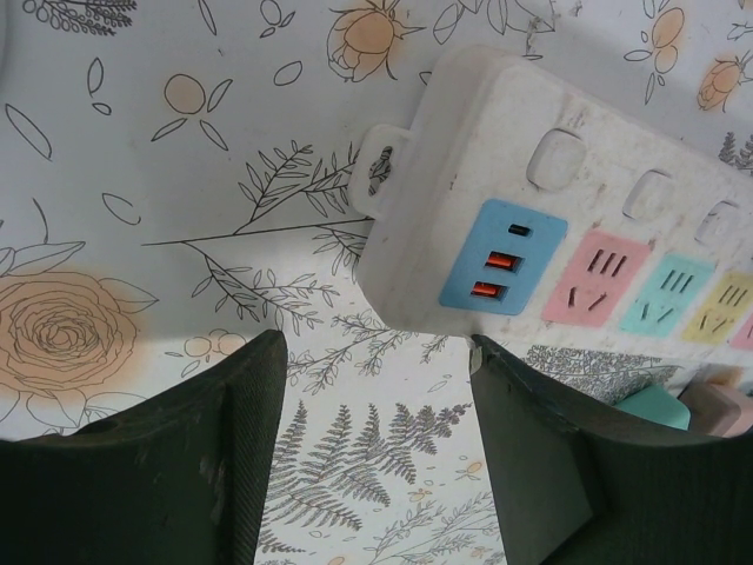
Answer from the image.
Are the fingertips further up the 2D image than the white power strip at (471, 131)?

No.

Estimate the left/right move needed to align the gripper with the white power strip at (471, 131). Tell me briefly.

About 2 cm right.

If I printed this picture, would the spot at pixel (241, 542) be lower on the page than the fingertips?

Yes.

